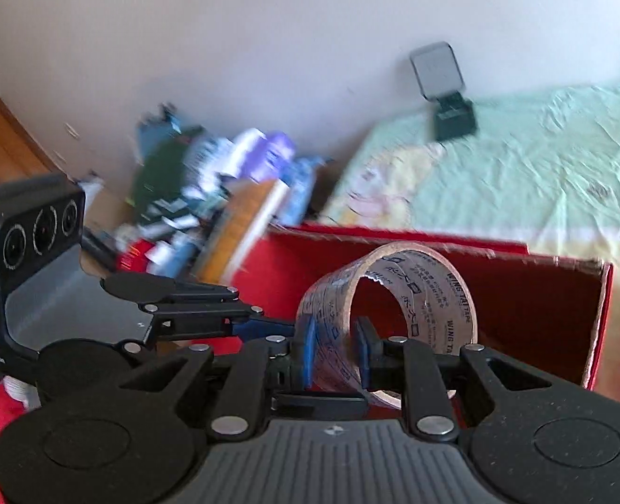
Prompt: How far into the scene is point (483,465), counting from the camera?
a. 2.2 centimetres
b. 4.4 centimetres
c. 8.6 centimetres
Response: b. 4.4 centimetres

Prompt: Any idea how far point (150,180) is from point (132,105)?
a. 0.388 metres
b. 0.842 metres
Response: a. 0.388 metres

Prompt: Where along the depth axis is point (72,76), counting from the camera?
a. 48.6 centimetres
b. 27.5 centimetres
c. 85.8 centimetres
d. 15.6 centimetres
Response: c. 85.8 centimetres

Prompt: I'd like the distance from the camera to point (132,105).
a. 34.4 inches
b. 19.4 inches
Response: a. 34.4 inches

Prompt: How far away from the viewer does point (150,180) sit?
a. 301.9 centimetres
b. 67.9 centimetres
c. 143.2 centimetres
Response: b. 67.9 centimetres

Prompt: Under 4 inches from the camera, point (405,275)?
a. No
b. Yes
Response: a. No

